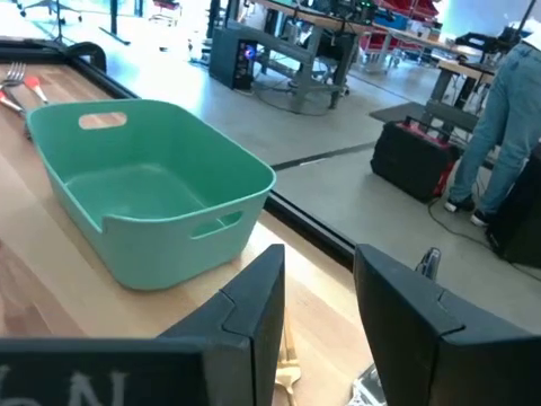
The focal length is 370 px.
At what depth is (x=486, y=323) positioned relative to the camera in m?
0.06

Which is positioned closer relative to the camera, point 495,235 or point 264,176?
point 264,176

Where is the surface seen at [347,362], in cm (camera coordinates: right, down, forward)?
(5.6, 11.4, 26.0)

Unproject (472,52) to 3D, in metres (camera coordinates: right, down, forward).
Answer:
(1.701, -1.264, 2.951)

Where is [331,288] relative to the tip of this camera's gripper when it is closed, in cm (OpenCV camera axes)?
(3.7, 5.6, 21.1)

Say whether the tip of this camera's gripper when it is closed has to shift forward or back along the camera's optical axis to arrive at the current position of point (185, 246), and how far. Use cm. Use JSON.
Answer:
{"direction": "forward", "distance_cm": 15.0}

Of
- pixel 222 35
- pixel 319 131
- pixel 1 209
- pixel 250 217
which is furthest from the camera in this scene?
pixel 222 35

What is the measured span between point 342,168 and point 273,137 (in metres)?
0.56

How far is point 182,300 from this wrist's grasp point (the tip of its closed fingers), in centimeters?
19.3

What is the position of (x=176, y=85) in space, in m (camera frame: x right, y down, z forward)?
(-0.782, -0.989, 3.124)

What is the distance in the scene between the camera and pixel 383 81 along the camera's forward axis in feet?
16.25

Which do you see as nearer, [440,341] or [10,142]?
[440,341]

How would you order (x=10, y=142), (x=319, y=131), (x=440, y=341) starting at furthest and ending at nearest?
(x=319, y=131) → (x=10, y=142) → (x=440, y=341)

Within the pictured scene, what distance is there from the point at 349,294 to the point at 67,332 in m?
0.21

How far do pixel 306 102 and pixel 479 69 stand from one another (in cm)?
155.0

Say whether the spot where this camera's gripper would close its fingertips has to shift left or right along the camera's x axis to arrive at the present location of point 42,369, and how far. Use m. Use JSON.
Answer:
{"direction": "left", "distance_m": 0.039}

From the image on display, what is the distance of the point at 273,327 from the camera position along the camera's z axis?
73 mm

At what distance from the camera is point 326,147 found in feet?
9.17

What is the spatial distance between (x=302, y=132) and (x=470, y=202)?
134.6 centimetres

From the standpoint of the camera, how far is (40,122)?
323 mm

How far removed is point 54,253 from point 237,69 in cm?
356.3

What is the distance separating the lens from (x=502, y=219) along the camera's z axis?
2.17m

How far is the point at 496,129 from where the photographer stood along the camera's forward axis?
81.79 inches

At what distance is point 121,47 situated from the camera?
3.58 metres

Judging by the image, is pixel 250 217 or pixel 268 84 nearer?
pixel 250 217

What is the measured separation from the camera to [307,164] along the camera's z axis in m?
2.48
